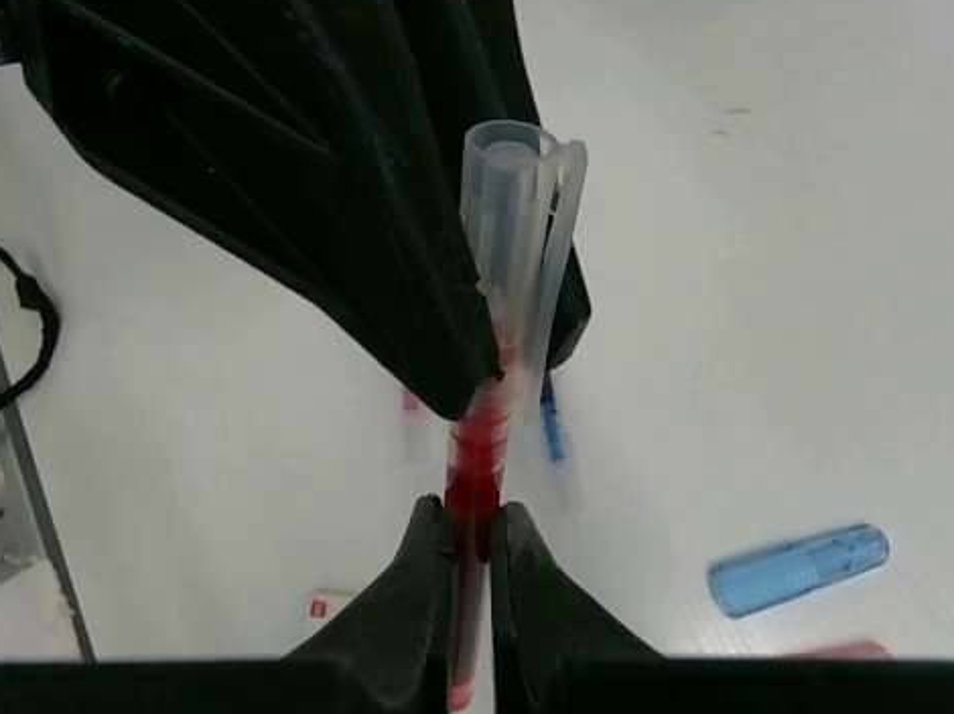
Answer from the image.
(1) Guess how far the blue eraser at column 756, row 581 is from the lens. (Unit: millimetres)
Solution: 384 millimetres.
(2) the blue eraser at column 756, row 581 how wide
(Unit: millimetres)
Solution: 25 millimetres.
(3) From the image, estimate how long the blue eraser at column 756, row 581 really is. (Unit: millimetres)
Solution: 86 millimetres.
